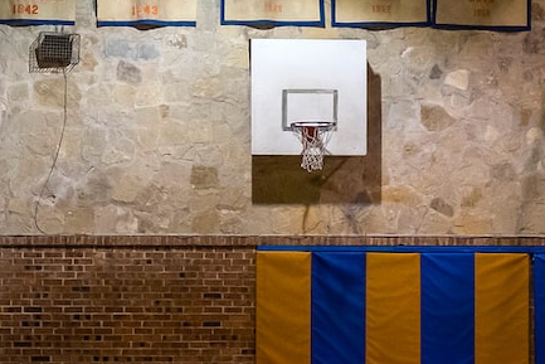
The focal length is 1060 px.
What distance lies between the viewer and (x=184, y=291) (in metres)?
10.0

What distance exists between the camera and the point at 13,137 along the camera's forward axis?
1009 centimetres

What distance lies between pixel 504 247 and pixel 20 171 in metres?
4.69

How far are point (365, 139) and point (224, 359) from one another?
8.08 feet

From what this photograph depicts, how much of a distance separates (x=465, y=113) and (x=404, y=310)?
6.58ft

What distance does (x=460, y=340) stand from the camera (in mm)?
10086

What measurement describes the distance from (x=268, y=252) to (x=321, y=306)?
72 cm

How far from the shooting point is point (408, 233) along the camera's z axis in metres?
10.2

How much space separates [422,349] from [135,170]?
322 centimetres

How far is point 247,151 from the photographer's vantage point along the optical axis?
33.3 ft

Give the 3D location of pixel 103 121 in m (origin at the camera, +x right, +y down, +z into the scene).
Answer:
(-1.60, -0.58, 10.12)

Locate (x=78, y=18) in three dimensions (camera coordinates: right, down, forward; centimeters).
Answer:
(-186, -157, 1021)

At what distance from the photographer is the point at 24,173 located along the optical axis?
33.1ft

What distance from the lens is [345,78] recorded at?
990 cm

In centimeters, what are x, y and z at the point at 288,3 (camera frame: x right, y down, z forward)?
(16, -174, 1029)

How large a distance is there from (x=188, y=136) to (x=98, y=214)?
1.12 m

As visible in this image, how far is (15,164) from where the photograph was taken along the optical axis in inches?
397

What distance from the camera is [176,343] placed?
9959 millimetres
